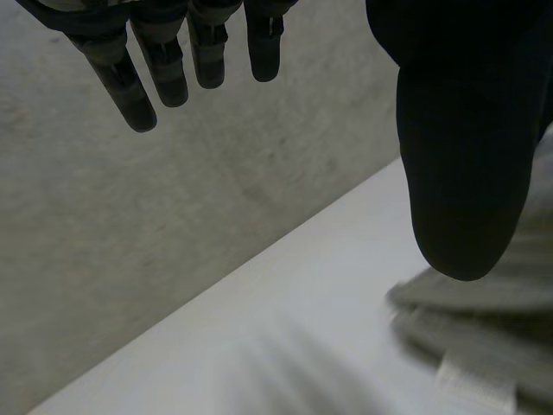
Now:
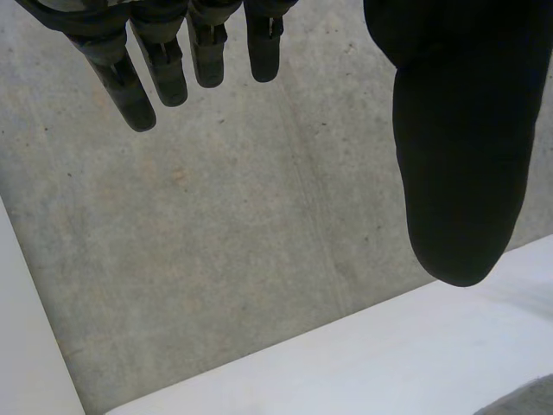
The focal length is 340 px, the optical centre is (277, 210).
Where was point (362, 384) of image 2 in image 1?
[286, 294]
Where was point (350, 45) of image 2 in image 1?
out of view
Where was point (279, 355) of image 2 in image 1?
[199, 304]
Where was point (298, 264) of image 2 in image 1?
[200, 198]
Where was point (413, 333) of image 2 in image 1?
[336, 233]
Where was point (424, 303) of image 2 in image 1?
[346, 206]
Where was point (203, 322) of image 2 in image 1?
[100, 293]
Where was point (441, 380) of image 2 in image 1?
[367, 260]
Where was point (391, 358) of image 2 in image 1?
[315, 261]
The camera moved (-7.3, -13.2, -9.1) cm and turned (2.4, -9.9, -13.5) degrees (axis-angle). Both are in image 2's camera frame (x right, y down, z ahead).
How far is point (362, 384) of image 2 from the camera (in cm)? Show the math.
In image 1: (286, 294)
Lens distortion: small
With the camera's turn undone = (286, 294) rotated by (-2.4, 9.9, 13.5) degrees = (323, 317)
Shift in y = 317 - 384 = -67 px
Pixels from centre = 317 - 210 = 107 px
Depth = (focal length · move down - pixels from centre · move ahead) / shift = (340 · (-13.2) - 107 · (-9.1)) / (-67) = (-4488 - (-973.7)) / (-67) = -3514.3 / (-67) = 52.5 cm
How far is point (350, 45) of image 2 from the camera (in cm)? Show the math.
In image 1: out of view, so can't triangulate
Depth by eye ≈ 74.1 cm
